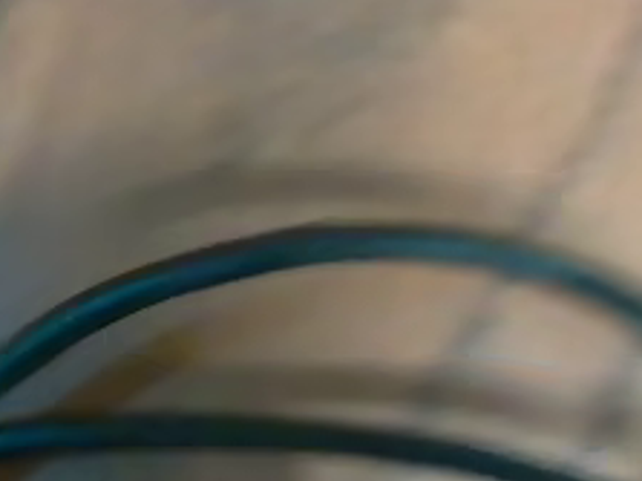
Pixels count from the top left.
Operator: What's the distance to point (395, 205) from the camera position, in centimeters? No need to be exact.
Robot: 12cm
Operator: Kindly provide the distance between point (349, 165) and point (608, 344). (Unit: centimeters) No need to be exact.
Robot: 4cm
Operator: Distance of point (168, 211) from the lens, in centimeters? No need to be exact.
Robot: 12cm
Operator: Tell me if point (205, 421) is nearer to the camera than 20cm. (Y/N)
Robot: Y
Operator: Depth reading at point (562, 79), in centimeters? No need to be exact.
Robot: 13cm
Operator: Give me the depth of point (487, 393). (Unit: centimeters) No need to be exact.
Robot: 12cm
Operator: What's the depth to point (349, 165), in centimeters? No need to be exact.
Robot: 12cm
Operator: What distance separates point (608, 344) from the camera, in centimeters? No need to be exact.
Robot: 12cm
